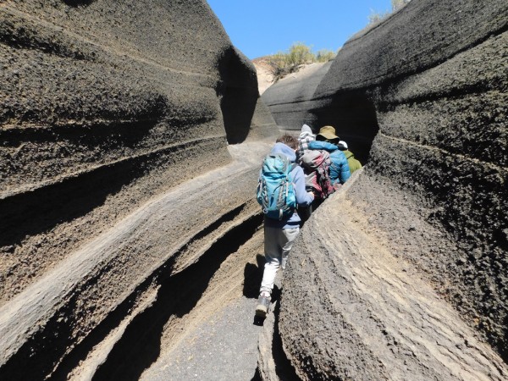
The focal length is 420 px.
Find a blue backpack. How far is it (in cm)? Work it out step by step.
Location: (277, 187)
Opposite edges: (275, 154), (278, 219)
Apparent span = √((278 − 275)² + (219 − 154)²) = 65 px
True span ≈ 54.6 cm
Depth = focal length × true span / apparent span = 420 × 54.6 / 65 = 352.8 cm
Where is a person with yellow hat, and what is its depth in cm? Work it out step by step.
Location: (334, 154)
Opposite edges: (321, 127), (344, 182)
Apparent span = √((344 − 321)² + (182 − 127)²) = 60 px
True span ≈ 57.7 cm
Depth = focal length × true span / apparent span = 420 × 57.7 / 60 = 403.9 cm
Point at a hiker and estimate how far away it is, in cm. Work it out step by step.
Location: (279, 212)
Opposite edges: (264, 316), (288, 135)
Apparent span = √((288 − 264)² + (316 − 135)²) = 183 px
True span ≈ 162.1 cm
Depth = focal length × true span / apparent span = 420 × 162.1 / 183 = 372.0 cm
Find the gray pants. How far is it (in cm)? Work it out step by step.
Location: (276, 253)
Opposite edges: (264, 290), (284, 229)
Apparent span = √((284 − 264)² + (290 − 229)²) = 64 px
True span ≈ 60.7 cm
Depth = focal length × true span / apparent span = 420 × 60.7 / 64 = 398.3 cm
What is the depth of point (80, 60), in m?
2.886
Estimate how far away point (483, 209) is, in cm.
214.1
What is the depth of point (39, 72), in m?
2.602
